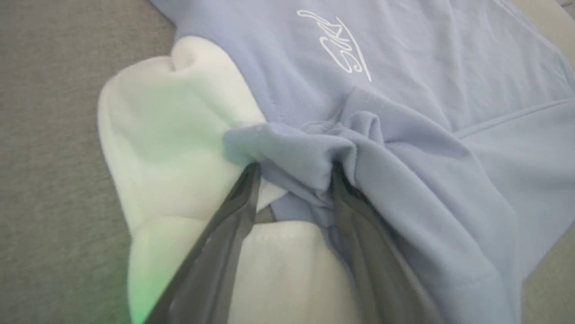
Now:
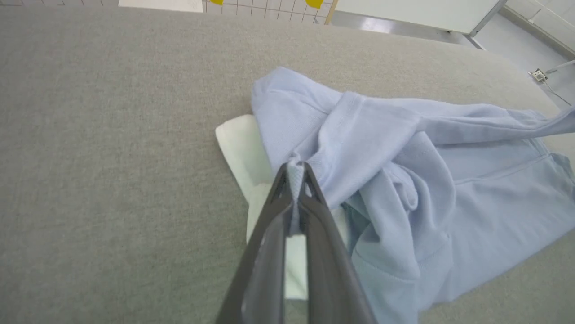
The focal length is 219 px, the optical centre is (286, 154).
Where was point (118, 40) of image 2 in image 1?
out of view
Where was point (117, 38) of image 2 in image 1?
out of view
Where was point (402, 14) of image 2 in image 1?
out of view
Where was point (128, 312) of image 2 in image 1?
out of view
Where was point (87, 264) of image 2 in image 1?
out of view
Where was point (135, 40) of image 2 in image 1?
out of view
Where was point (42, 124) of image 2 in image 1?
out of view
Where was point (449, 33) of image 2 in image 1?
out of view
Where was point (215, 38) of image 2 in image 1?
out of view
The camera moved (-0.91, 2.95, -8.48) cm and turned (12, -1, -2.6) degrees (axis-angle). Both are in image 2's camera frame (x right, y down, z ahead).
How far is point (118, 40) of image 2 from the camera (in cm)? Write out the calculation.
Same point in image 1: out of view, so can't triangulate
Depth ≈ 21.8 cm
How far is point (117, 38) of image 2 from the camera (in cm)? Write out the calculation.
Same point in image 1: out of view, so can't triangulate
Depth ≈ 21.9 cm
